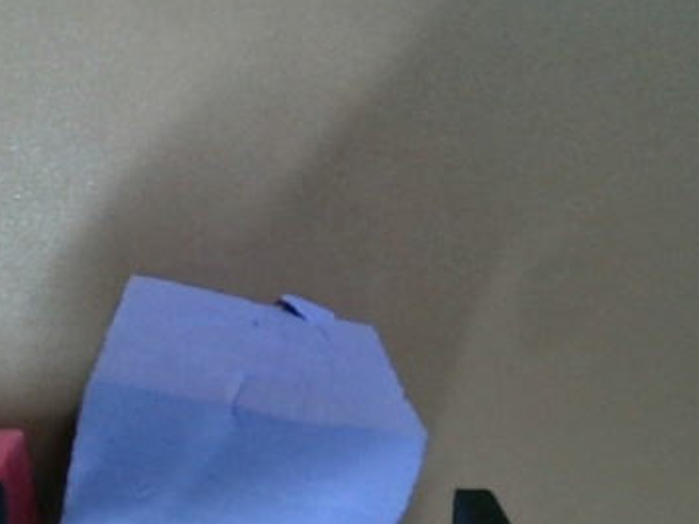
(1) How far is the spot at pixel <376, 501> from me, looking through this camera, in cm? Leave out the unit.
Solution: 14.2
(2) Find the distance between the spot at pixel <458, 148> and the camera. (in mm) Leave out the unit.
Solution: 186
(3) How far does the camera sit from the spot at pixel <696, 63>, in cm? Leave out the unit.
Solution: 18.7
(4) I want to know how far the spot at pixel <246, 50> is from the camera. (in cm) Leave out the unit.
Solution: 17.3
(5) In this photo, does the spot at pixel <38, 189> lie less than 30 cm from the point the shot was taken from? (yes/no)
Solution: Yes.
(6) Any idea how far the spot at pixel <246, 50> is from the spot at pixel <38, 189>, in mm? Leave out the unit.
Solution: 60
